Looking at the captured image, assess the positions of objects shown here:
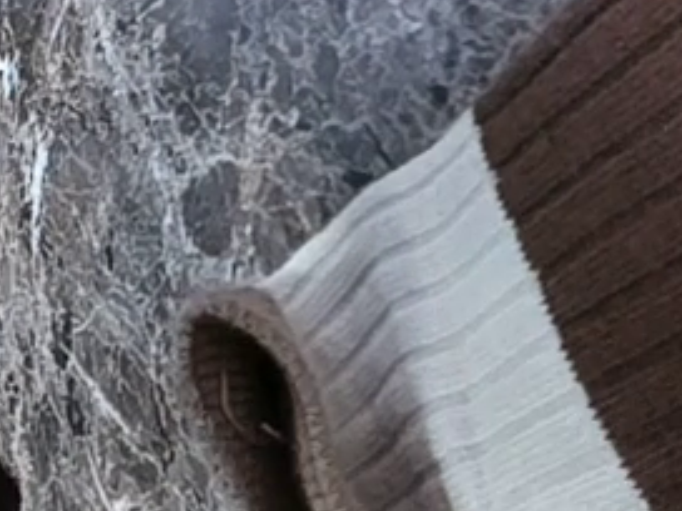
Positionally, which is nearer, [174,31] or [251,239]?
[251,239]

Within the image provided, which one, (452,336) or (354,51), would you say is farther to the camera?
(354,51)

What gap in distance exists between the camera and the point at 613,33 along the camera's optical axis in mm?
81

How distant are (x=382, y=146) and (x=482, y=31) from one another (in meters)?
0.02

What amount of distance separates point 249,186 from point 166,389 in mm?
42

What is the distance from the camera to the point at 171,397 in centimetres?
15.0

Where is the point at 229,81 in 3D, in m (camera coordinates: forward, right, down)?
(0.140, -0.019, -0.029)

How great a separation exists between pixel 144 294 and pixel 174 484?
1.39 inches

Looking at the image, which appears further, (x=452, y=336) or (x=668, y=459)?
(x=452, y=336)

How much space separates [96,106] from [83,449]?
73 millimetres

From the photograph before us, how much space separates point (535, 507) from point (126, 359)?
9.8 centimetres

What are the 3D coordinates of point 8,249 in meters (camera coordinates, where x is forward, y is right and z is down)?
(0.213, -0.086, -0.002)

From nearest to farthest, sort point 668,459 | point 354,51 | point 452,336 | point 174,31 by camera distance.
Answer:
point 668,459
point 452,336
point 354,51
point 174,31

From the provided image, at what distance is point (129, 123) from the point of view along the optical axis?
166 mm

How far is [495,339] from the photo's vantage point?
0.09m

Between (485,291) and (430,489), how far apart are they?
2.4 centimetres

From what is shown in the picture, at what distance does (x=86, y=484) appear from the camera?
0.18m

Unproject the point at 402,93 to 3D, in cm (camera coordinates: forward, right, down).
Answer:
(11.0, 0.8, -2.1)

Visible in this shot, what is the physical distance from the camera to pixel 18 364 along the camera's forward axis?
206 millimetres

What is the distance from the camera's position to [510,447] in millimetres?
89

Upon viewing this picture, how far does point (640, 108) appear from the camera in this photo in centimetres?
7.8

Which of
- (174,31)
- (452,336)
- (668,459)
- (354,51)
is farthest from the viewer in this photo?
(174,31)

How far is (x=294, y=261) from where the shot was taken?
119mm
